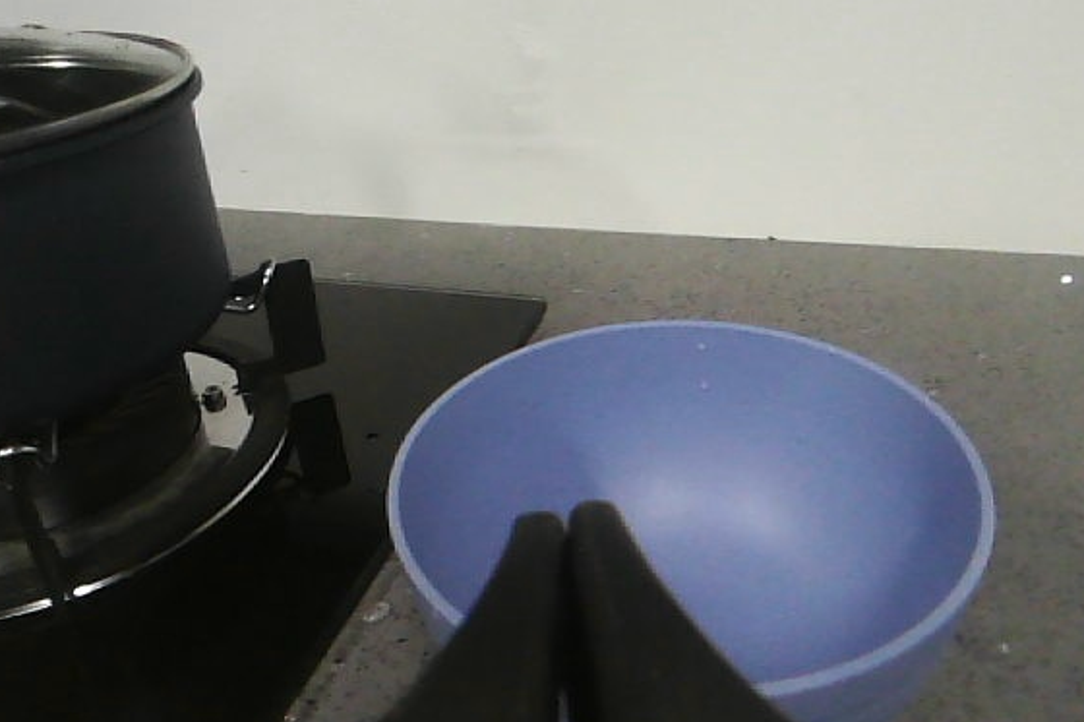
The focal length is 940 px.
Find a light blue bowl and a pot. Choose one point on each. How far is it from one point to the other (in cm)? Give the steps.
Light blue bowl: pixel (806, 500), depth ≈ 30.2 cm
Pot: pixel (84, 242), depth ≈ 27.6 cm
Difference in the image plane ≈ 23.0 cm
Depth difference = 30.2 − 27.6 = 2.6 cm
Total distance = √(difference in the image plane² + depth difference²) = √(23.0² + 2.6²) = 23.1 cm
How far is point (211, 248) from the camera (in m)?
0.336
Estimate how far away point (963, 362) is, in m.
0.416
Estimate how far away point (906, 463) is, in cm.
27.2
